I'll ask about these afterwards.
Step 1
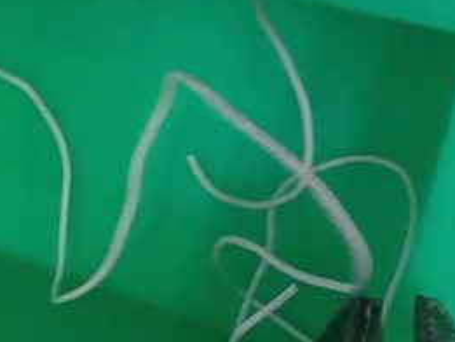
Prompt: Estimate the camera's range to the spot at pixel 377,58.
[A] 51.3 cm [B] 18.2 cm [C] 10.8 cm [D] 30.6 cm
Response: B

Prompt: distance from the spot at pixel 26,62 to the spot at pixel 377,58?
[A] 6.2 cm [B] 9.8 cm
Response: B

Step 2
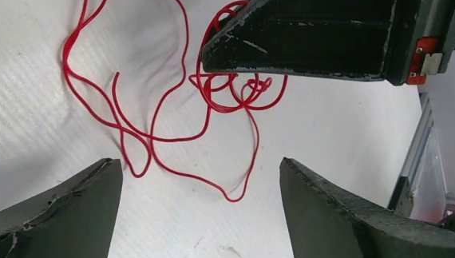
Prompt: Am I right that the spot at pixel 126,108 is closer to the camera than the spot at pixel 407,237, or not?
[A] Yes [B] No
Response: B

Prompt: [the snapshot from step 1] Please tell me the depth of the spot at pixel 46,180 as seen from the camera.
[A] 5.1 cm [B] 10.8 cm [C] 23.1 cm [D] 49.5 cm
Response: C

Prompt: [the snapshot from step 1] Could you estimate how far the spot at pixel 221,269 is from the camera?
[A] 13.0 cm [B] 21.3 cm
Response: B

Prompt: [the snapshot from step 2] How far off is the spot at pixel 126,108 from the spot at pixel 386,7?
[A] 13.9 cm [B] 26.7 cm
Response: A

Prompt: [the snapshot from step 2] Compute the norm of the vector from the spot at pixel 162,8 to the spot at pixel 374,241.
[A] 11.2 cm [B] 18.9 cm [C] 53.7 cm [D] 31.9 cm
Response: B

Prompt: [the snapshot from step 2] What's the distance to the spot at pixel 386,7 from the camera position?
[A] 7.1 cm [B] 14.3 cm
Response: B

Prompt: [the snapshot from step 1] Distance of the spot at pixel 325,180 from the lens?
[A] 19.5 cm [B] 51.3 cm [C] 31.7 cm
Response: A

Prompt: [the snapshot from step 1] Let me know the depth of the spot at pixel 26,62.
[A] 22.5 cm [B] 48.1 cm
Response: A

